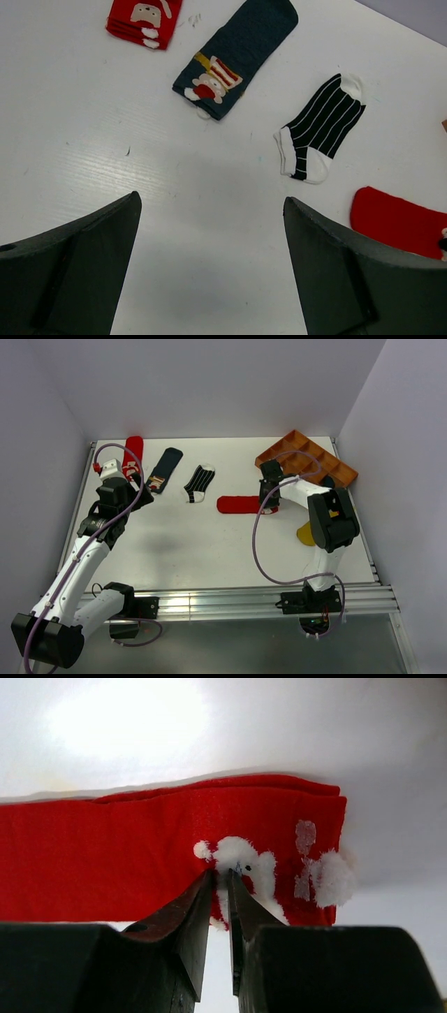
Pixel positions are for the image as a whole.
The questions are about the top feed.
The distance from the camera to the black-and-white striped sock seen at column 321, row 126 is 41.0 cm.
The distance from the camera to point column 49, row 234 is 9.0 cm.
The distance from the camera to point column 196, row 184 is 35.4 cm.
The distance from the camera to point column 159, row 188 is 34.0 cm.
